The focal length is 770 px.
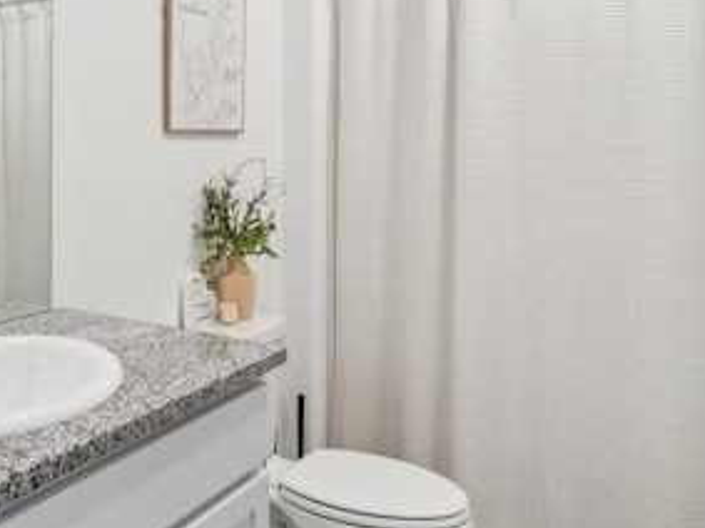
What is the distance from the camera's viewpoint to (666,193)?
2.28m

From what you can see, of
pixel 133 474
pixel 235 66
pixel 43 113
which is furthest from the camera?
pixel 235 66

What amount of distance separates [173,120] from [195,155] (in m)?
0.17

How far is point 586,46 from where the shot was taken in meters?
2.31

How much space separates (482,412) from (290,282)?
0.69 meters

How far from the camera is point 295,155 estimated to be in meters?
2.55

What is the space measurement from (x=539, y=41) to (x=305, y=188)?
0.82 m

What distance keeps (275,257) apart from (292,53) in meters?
0.69

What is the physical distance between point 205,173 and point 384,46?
0.76 meters

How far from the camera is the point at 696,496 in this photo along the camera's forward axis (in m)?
2.36

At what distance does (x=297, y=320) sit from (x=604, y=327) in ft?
2.91

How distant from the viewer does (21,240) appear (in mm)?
1578

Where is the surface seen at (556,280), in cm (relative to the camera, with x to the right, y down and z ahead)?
(56, 3, 241)

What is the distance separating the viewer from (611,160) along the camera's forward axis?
7.62 feet

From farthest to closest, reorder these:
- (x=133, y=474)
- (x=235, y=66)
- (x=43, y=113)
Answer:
(x=235, y=66)
(x=43, y=113)
(x=133, y=474)

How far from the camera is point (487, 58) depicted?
2.40 meters

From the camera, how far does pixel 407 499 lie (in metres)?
2.01

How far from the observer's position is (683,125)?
2.25 m

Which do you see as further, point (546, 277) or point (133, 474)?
point (546, 277)

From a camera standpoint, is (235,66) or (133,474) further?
(235,66)

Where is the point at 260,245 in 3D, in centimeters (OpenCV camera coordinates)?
(-27, -6, 225)

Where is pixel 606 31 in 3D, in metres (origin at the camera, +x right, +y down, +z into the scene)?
(0.69, -0.66, 2.29)
